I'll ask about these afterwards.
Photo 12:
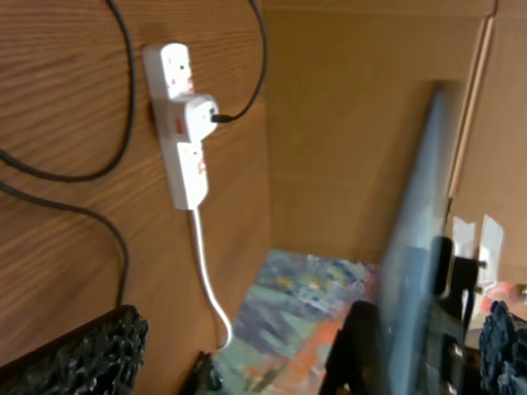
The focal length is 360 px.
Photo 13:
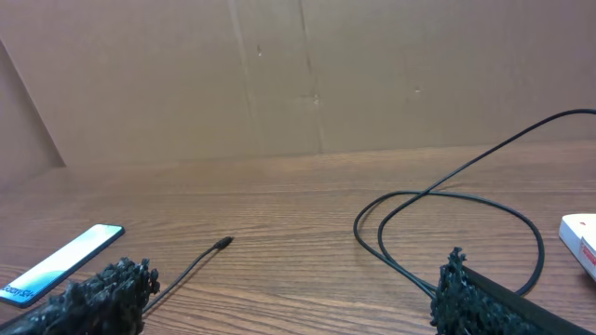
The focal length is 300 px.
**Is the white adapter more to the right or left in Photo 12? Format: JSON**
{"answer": "left"}

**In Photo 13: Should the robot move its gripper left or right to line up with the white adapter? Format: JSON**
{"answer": "right"}

